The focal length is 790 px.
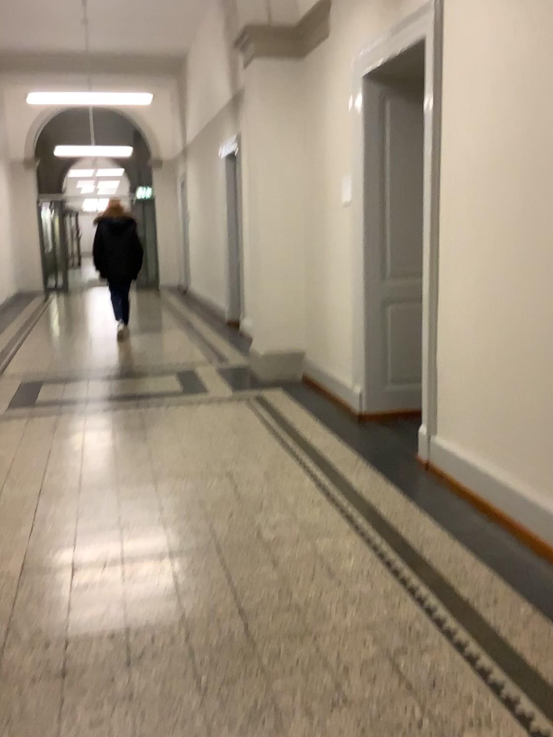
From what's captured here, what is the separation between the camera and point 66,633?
271 centimetres

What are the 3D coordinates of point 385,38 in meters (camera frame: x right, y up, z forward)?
(0.63, 1.93, 4.53)

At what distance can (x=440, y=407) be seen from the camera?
162 inches

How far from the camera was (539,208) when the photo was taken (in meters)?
3.13

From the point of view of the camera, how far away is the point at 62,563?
10.9 ft

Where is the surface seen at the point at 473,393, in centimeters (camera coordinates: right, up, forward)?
(96, -12, 383)

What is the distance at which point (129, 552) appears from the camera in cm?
338

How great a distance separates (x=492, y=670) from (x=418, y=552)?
2.80 feet

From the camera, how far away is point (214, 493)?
4.00 meters

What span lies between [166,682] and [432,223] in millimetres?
2536

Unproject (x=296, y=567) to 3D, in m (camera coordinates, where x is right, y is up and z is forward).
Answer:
(0.08, -0.79, 3.16)

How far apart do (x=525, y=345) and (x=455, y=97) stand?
4.35ft

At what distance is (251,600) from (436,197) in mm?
2168

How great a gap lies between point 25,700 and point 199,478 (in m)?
1.92

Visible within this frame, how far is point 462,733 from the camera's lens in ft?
6.91

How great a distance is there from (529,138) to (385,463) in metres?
1.96

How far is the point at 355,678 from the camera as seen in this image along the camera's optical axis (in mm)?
2402

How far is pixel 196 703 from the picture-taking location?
2.30m
